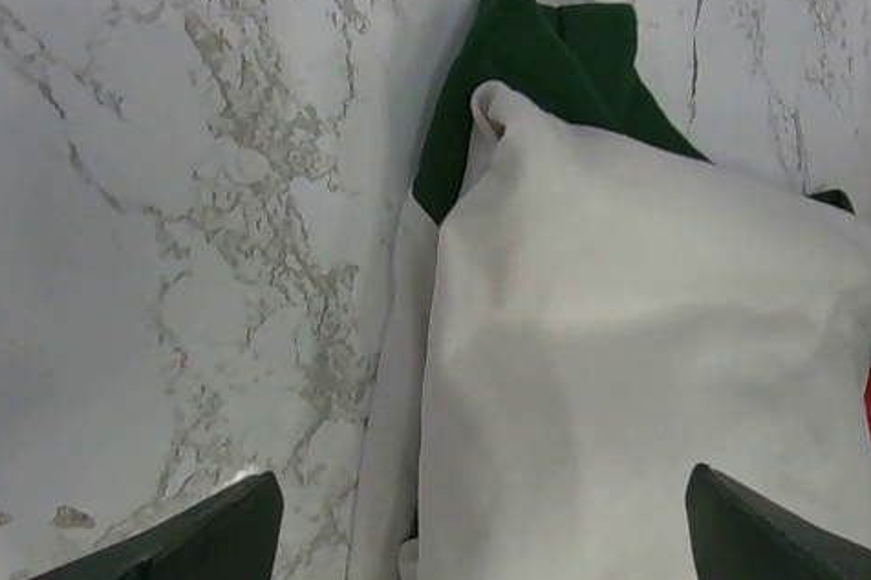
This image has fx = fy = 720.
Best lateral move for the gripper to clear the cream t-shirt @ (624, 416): left.
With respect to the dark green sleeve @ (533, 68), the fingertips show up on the left side of the frame.
